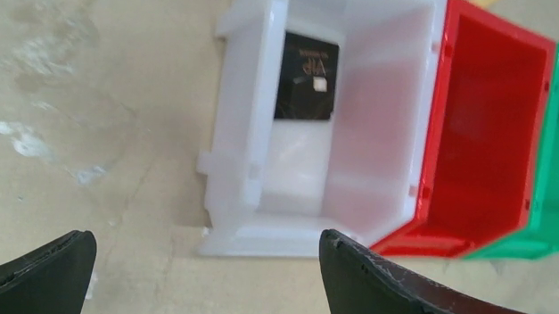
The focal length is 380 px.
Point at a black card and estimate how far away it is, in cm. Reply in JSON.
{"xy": [309, 54], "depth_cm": 28.2}
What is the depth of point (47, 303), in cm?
10.7
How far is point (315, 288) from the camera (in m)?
0.31
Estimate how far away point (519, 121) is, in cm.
28.9
